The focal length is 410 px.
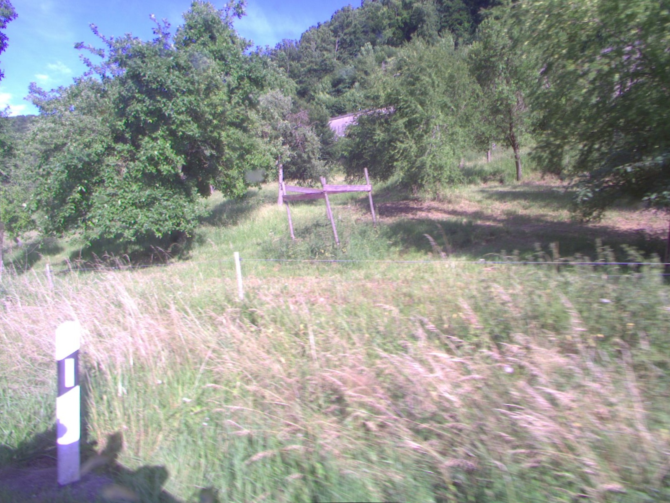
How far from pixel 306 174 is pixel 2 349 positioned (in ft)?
75.7

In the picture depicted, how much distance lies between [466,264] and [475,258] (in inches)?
21.0

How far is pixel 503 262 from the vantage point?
26.7 ft

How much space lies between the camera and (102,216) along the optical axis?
11677 mm

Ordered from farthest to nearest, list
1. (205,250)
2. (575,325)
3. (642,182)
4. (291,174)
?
1. (291,174)
2. (205,250)
3. (642,182)
4. (575,325)

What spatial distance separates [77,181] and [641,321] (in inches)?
495

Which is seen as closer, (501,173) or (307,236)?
(307,236)

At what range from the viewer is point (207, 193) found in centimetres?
1666

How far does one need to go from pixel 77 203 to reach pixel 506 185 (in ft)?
62.4

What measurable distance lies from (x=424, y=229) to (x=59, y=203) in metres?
10.1

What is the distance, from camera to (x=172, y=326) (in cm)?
510

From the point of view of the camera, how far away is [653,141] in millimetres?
5897

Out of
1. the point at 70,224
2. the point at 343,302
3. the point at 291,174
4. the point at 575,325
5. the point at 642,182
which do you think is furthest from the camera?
the point at 291,174

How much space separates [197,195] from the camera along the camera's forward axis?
1378 centimetres

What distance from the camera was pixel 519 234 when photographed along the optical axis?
10960mm

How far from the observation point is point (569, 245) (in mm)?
9306

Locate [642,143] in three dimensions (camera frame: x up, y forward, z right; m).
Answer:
(1.65, 6.38, 4.93)

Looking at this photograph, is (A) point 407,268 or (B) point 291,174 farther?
(B) point 291,174

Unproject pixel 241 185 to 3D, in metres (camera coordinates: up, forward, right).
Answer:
(2.18, 14.45, -3.21)

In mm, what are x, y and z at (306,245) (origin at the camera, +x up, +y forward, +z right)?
(148, 10327, -707)

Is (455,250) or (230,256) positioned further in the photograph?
(230,256)

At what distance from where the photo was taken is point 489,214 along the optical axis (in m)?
14.1

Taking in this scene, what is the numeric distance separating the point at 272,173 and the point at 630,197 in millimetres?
13267
